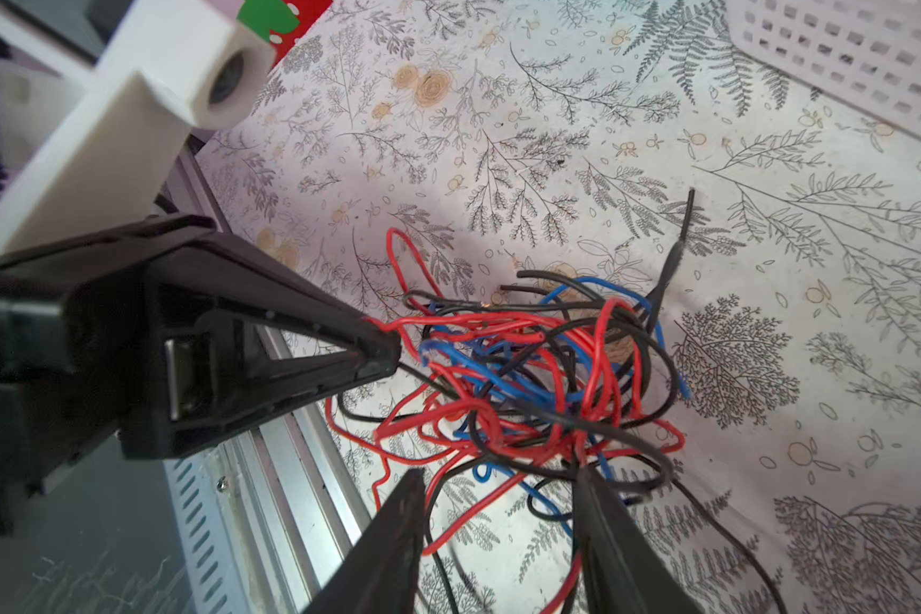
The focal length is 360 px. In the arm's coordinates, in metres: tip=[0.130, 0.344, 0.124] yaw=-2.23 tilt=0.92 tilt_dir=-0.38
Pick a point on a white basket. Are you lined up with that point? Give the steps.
White basket: pixel (906, 45)
Going straight down, the gripper lands at: (538, 478)
Gap right in the picture ≈ 0.161 m
Gap up in the picture ≈ 0.151 m
Picture right, in the arm's axes = (cos(yaw), sin(yaw)) = (cos(-2.23), sin(-2.23)) = (-0.612, -0.790)
Picture up, in the arm's axes = (-sin(yaw), cos(yaw)) = (0.790, -0.612)
Move = gap right · picture right + gap up · picture up = 0.161 · (-0.612, -0.790) + 0.151 · (0.790, -0.612) = (0.021, -0.220) m
Goal = tip + move = (0.130, 0.344) + (0.021, -0.220) = (0.151, 0.124) m
Distance to move = √(0.021² + (-0.220)²) = 0.221 m
Lined up (within 0.02 m)? 0.221 ≥ 0.02, so no
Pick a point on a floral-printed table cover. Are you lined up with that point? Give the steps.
Floral-printed table cover: pixel (513, 116)
Going straight down, the gripper lands at: (538, 478)
Gap right in the picture ≈ -0.024 m
Gap up in the picture ≈ 0.237 m
Picture right, in the arm's axes = (cos(yaw), sin(yaw)) = (cos(-2.23), sin(-2.23)) = (-0.612, -0.790)
Picture up, in the arm's axes = (-sin(yaw), cos(yaw)) = (0.790, -0.612)
Move = gap right · picture right + gap up · picture up = -0.024 · (-0.612, -0.790) + 0.237 · (0.790, -0.612) = (0.202, -0.126) m
Goal = tip + move = (0.130, 0.344) + (0.202, -0.126) = (0.332, 0.218) m
Distance to move = √(0.202² + (-0.126)²) = 0.238 m
Lined up (within 0.02 m)? 0.238 ≥ 0.02, so no
